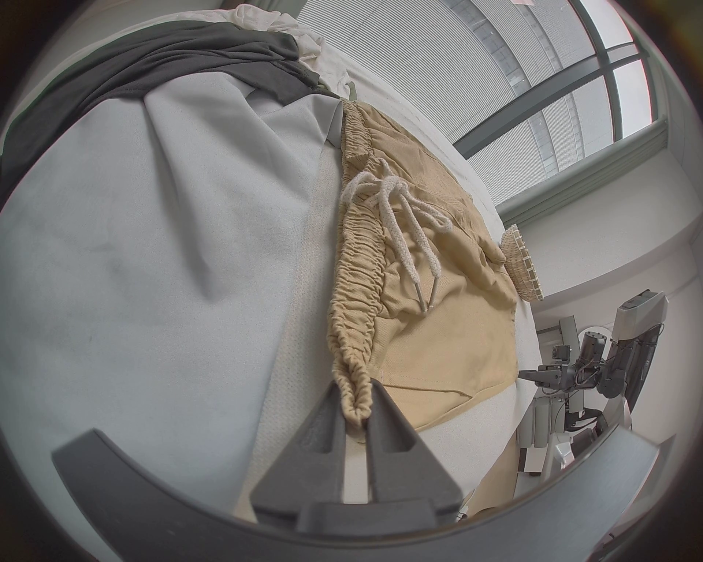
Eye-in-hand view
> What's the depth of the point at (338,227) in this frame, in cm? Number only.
12.8
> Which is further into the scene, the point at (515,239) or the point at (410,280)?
point at (515,239)
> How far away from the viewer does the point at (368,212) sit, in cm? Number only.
12.7
